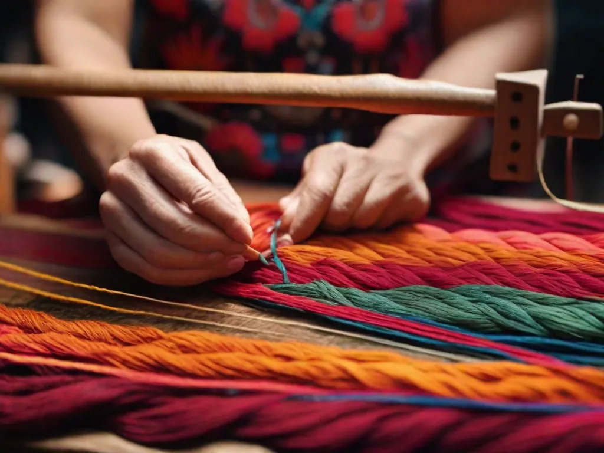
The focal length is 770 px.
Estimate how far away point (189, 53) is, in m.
0.725
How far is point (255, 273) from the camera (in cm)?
60.5
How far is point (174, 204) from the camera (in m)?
0.571
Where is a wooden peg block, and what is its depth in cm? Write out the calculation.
Position in the image: (518, 125)
Endpoints: (511, 180), (524, 72)
Apparent size = √((524 - 511)² + (180 - 72)²) = 109 px
True size ≈ 7.5 cm
Depth = focal length × true size / apparent size = 770 × 7.5 / 109 = 53.0 cm
